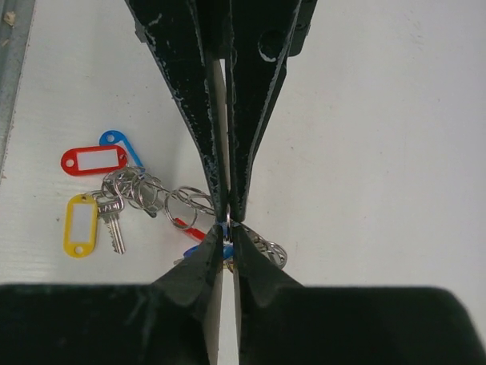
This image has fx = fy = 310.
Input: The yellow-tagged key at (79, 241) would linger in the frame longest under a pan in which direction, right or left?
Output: left
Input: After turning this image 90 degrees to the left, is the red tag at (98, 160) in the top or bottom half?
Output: bottom
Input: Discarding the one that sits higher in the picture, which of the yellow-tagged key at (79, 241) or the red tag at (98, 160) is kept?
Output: the yellow-tagged key
